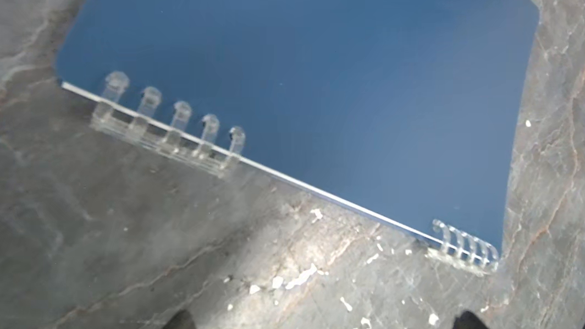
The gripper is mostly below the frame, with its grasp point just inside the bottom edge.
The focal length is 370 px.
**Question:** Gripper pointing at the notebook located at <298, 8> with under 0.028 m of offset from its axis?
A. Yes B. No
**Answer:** B.

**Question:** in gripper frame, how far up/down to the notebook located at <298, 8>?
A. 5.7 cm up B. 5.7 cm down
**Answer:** A.

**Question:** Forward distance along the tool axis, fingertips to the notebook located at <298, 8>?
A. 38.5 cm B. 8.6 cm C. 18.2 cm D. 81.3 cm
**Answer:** B.

